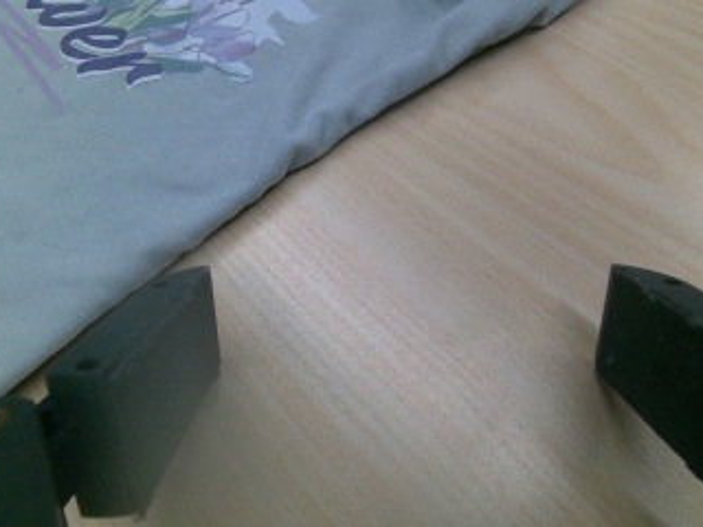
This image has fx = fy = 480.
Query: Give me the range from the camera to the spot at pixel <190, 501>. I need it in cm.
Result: It's about 9.1cm away.
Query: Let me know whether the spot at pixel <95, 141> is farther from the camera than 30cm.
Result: No
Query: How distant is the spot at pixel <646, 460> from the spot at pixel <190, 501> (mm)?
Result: It comes to 88mm.
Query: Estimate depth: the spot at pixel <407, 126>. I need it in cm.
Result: The camera is 13.5cm from the spot at pixel <407, 126>.
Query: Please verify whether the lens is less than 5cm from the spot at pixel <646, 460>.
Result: No
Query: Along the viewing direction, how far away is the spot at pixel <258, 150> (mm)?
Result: Somewhere near 129mm.
